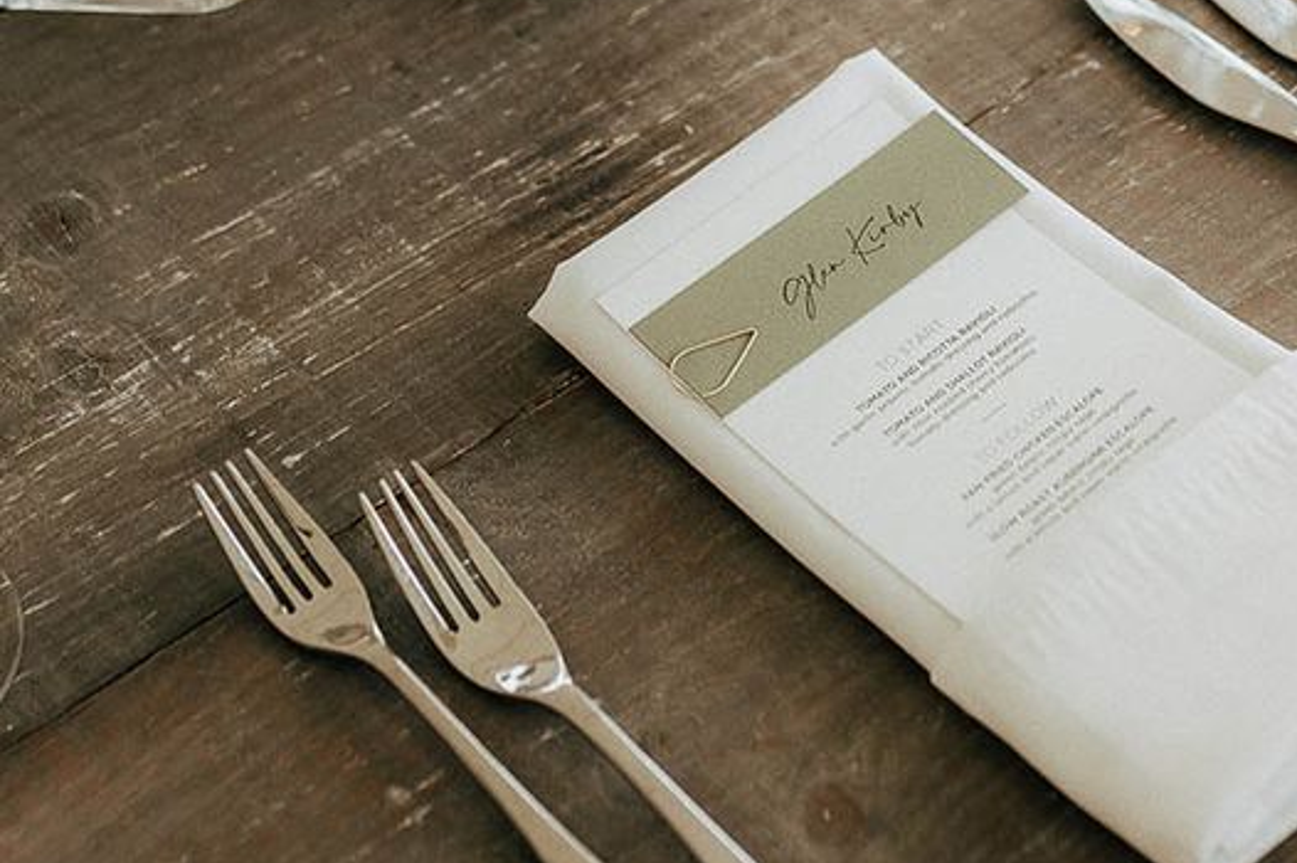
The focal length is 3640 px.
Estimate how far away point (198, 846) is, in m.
0.825
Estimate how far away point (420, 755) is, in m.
0.840
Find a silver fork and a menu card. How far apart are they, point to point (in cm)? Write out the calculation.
Silver fork: pixel (541, 674), depth ≈ 84.7 cm
Menu card: pixel (923, 356), depth ≈ 90.2 cm
Difference across the image ≈ 11.6 cm
Depth difference = 90.2 - 84.7 = 5.5 cm
Straight-line distance = √(difference across the image² + depth difference²) = √(11.6² + 5.5²) = 12.8 cm
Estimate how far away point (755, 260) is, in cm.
91.9
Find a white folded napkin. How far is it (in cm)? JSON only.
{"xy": [1162, 565], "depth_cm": 84.9}
